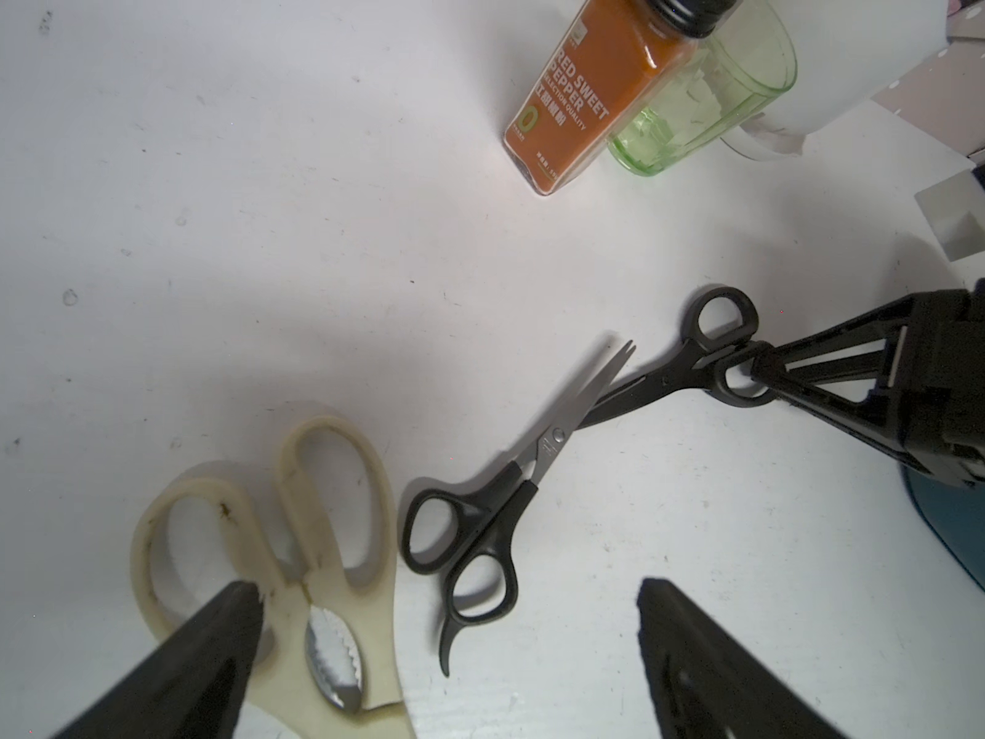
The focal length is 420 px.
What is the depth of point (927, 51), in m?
0.242
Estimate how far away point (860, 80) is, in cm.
26.0
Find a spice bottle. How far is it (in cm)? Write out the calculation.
Location: (628, 42)
Endpoints: (568, 31), (643, 102)
Size in pixels = √((643 − 568)² + (102 − 31)²) = 103 px
Real size ≈ 4.3 cm
Depth = focal length × real size / size in pixels = 420 × 4.3 / 103 = 17.5 cm
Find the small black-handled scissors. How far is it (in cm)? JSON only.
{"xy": [488, 512], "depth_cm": 17.7}
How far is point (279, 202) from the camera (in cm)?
18.2
